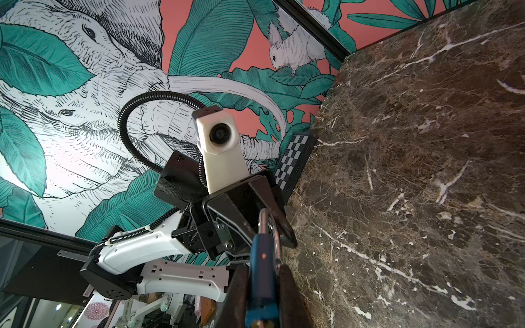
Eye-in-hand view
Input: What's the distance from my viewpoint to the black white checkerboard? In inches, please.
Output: 25.4 in
